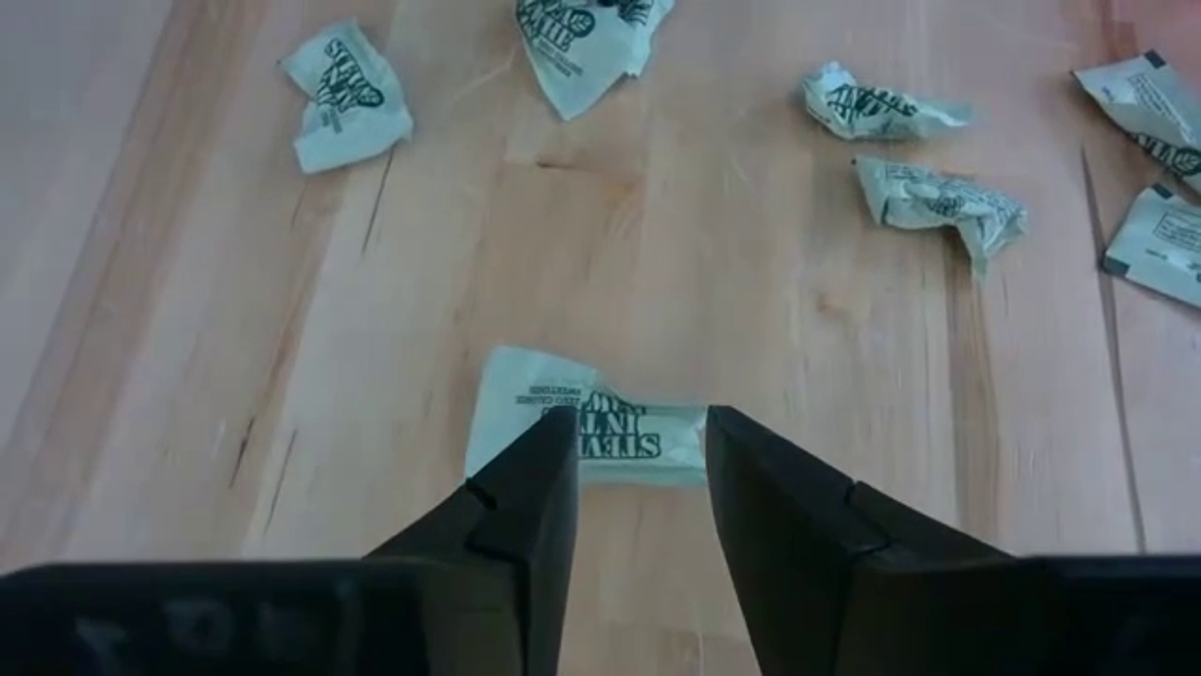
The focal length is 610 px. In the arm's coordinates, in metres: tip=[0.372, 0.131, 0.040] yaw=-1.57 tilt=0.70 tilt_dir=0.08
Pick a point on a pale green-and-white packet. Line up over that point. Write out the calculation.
Pale green-and-white packet: pixel (640, 438)
Spot straight below the gripper: (651, 468)
Gap right in the image: about -0.003 m
Gap up in the image: about 0.007 m
Image right, in the arm's axes = (cos(yaw), sin(yaw)) = (cos(-1.57), sin(-1.57)) = (0.001, -1.000)
Image up, in the arm's axes = (-sin(yaw), cos(yaw)) = (1.000, 0.001)
Move = gap right * image right + gap up * image up = -0.003 * (0.001, -1.000) + 0.007 * (1.000, 0.001) = (0.007, 0.003) m
Goal = tip + move = (0.372, 0.131) + (0.007, 0.003) = (0.379, 0.134) m
Distance to move = sqrt(0.007^2 + 0.003^2) = 0.008 m
Lined up to begin with (within 0.02 m)? 0.008 < 0.02, so yes
